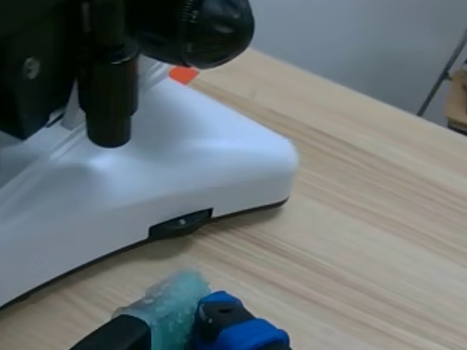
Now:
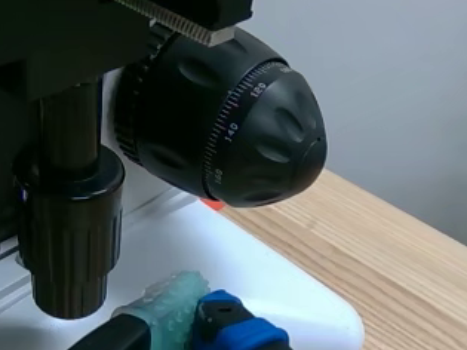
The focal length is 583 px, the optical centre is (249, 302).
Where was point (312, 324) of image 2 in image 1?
[263, 153]
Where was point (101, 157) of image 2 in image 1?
[123, 38]
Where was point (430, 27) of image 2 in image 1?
out of view
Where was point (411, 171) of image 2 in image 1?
[334, 54]
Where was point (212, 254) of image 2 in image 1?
[186, 113]
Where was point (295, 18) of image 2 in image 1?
out of view
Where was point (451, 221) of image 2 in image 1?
[377, 98]
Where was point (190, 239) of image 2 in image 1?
[169, 104]
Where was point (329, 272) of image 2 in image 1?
[271, 128]
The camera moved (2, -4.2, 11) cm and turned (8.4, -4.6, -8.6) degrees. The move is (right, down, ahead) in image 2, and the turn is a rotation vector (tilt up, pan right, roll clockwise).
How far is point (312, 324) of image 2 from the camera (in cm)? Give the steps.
Same point in image 1: (263, 153)
Lens distortion: small
With the camera's turn undone = (263, 153) rotated by (-8.4, 4.6, 8.6) degrees = (324, 248)
Disparity in y = 248 − 324 = -76 px
Pixels from centre = 248 − 302 = -54 px
Depth = (focal length × move down − pixels from centre × move ahead) / disparity = (583 × (-4.2) − (-54) × 11) / (-76) = (-2448.6 − (-594)) / (-76) = -1854.6 / (-76) = 24.4 cm
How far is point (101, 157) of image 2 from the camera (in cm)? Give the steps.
Same point in image 1: (123, 38)
Lens distortion: small
With the camera's turn undone = (123, 38) rotated by (-8.4, 4.6, 8.6) degrees = (208, 126)
Disparity in x = 208 − 101 = 107 px
Pixels from centre = 208 − 249 = -41 px
Depth = (focal length × move right − pixels from centre × move ahead) / disparity = (583 × 2 − (-41) × 11) / 107 = (1166 − (-451)) / 107 = 1617 / 107 = 15.1 cm
